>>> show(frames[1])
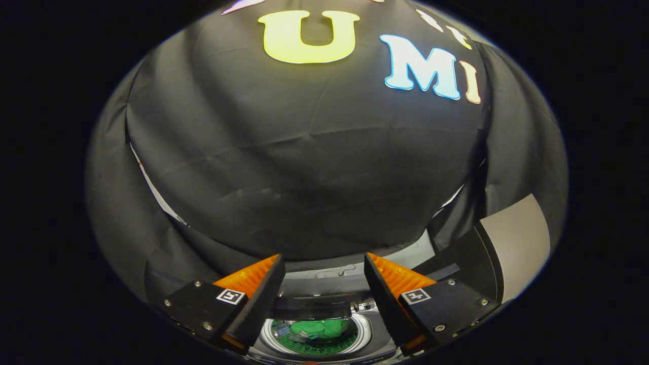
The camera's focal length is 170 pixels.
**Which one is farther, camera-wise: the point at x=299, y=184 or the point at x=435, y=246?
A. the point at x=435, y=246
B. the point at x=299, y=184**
A

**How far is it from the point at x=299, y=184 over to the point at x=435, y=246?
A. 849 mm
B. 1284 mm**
B

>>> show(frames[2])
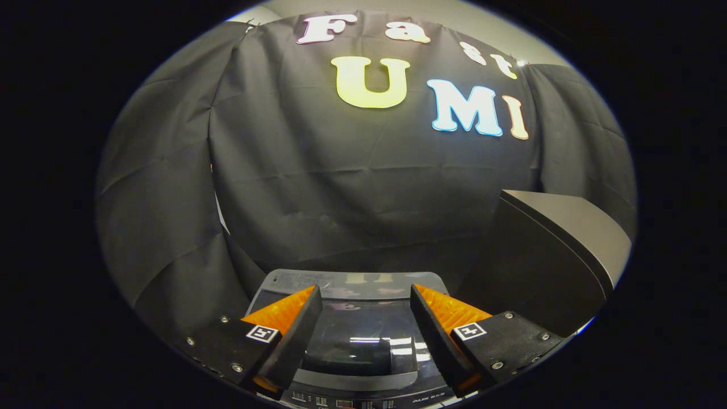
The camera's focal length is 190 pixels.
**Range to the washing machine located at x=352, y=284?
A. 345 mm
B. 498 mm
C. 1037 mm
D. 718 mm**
A

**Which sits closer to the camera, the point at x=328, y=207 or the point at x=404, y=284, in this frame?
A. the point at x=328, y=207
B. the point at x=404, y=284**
B

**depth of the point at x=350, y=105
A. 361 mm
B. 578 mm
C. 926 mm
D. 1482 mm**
B

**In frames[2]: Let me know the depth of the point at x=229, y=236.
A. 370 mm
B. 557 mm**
B

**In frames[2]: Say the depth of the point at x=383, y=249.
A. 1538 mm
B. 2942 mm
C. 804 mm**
C

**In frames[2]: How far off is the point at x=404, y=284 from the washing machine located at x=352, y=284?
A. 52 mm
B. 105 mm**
B

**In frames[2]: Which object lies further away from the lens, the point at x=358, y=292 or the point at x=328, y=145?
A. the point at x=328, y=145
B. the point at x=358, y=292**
A

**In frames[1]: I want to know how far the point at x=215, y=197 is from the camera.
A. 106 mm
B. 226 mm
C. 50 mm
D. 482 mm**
D

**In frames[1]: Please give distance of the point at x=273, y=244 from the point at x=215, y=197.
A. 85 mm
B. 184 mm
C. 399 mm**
C

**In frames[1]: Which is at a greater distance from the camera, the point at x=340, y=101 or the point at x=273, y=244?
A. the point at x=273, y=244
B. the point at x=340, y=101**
A

